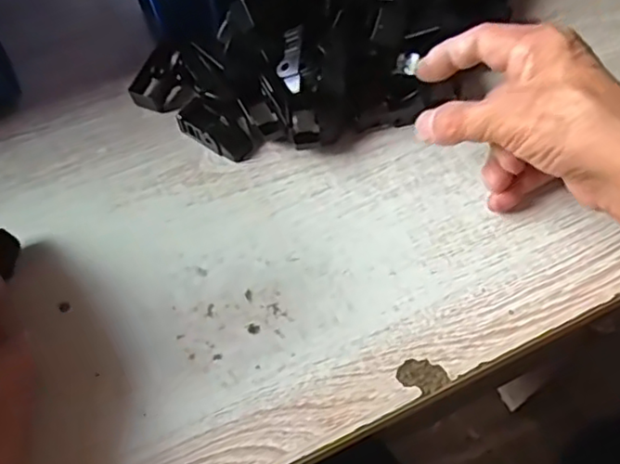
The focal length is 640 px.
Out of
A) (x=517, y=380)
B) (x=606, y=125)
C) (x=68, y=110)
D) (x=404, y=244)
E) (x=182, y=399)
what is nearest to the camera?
(x=606, y=125)

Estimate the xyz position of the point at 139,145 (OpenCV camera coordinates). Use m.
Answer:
(-0.114, -0.058, 0.429)

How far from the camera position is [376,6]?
17.15 inches

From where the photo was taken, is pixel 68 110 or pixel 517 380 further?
pixel 517 380

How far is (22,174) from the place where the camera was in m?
0.420

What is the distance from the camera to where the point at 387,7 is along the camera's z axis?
431 millimetres

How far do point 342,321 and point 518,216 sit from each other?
129mm

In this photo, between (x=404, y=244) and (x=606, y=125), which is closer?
(x=606, y=125)

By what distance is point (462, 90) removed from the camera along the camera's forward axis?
1.407ft

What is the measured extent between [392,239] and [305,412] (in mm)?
116

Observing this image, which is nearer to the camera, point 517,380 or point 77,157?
point 77,157

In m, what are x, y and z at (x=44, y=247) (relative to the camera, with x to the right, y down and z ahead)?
(-0.164, 0.009, 0.394)

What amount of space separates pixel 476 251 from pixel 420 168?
0.219 feet

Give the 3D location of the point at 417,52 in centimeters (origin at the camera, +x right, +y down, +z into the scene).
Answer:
(7.1, -11.9, 42.5)

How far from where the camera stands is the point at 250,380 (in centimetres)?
35.4

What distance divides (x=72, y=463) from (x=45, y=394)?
0.135 ft

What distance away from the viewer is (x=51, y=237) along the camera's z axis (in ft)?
1.306

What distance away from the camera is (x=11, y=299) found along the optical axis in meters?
0.374

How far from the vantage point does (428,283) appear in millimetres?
377

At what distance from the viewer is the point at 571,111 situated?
1.024 ft

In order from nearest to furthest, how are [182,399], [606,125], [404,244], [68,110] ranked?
1. [606,125]
2. [182,399]
3. [404,244]
4. [68,110]

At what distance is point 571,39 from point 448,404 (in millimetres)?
859

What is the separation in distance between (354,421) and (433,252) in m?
0.112
